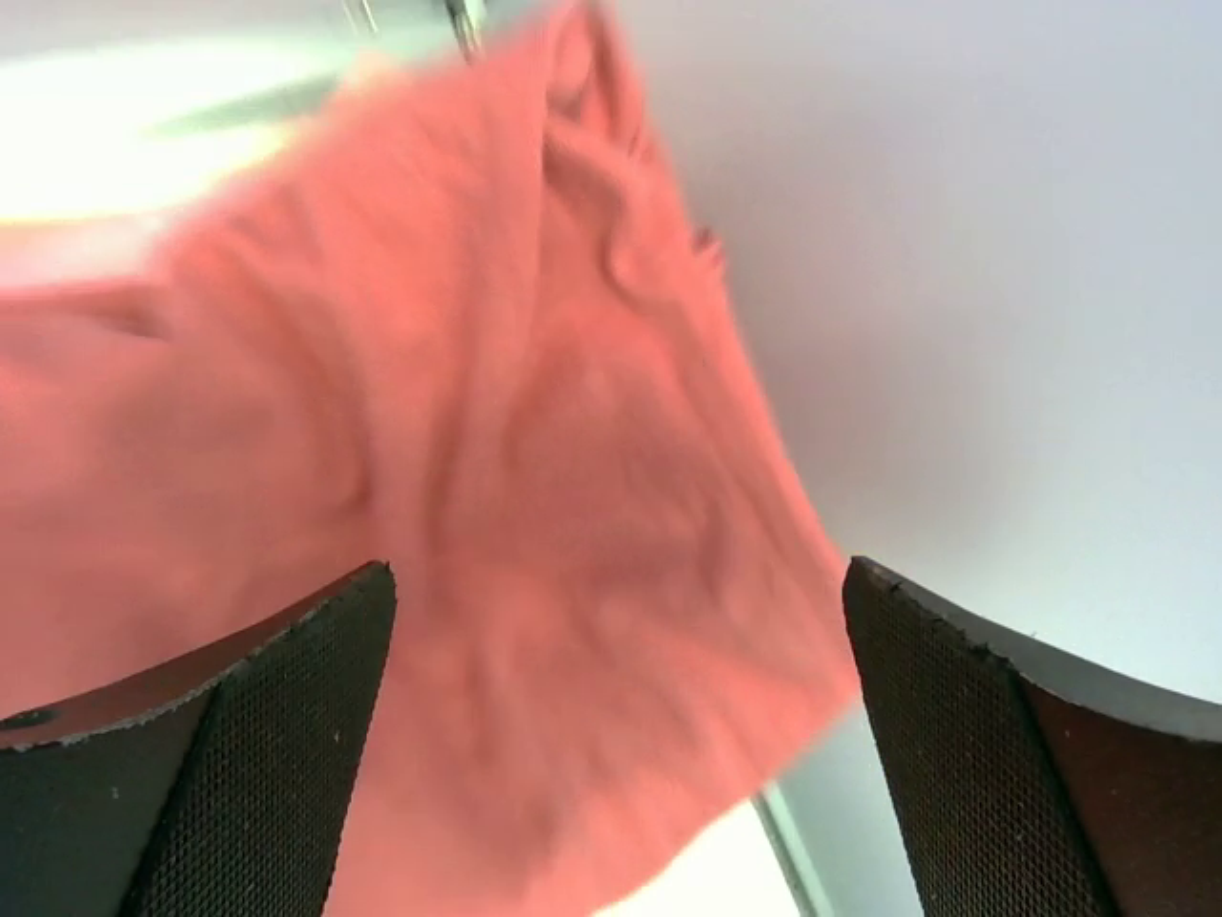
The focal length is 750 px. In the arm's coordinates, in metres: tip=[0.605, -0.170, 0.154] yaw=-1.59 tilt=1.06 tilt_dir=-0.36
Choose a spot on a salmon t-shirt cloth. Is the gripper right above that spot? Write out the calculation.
Salmon t-shirt cloth: pixel (480, 440)
Going straight down, the gripper lands at: (481, 553)
Error right in the picture ≈ -0.003 m
Error up in the picture ≈ 0.032 m
Picture right, in the arm's axes = (cos(yaw), sin(yaw)) = (cos(-1.59), sin(-1.59)) = (-0.019, -1.000)
Picture up, in the arm's axes = (-sin(yaw), cos(yaw)) = (1.000, -0.019)
Move = error right × picture right + error up × picture up = -0.003 × (-0.019, -1.000) + 0.032 × (1.000, -0.019) = (0.032, 0.002) m
Goal = tip + move = (0.605, -0.170) + (0.032, 0.002) = (0.637, -0.168) m
Length of the move = √(0.032² + 0.002²) = 0.032 m
Lined up (within 0.02 m)? 0.032 ≥ 0.02, so no
